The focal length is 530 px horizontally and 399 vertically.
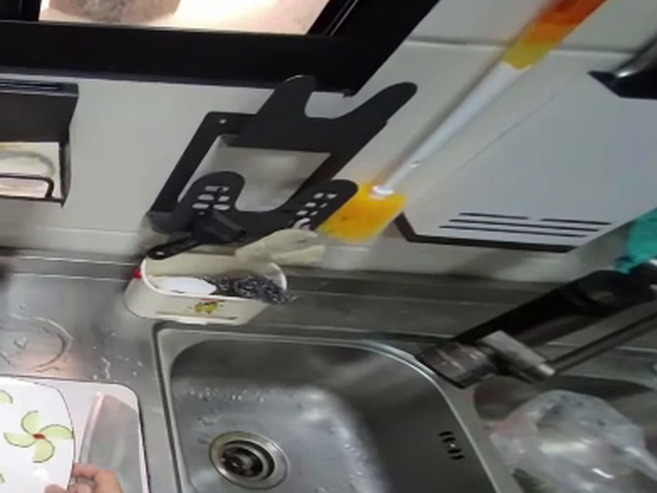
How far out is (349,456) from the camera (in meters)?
0.94

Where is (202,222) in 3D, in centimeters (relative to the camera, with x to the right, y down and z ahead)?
(-10.6, -4.4, 64.6)

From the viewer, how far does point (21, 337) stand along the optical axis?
0.62 metres

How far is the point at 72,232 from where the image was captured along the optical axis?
2.292 feet

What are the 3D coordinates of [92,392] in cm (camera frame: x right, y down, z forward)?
(-20.9, 20.7, 58.8)

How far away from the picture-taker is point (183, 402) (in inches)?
34.52

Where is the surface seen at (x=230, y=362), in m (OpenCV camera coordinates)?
(-0.107, 0.235, 0.959)

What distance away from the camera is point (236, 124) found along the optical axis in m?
0.61

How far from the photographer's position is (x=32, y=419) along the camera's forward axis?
0.47 metres

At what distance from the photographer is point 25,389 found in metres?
0.50

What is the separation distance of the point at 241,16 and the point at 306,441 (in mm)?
754

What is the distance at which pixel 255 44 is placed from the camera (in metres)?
0.62

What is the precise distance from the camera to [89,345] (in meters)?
0.66
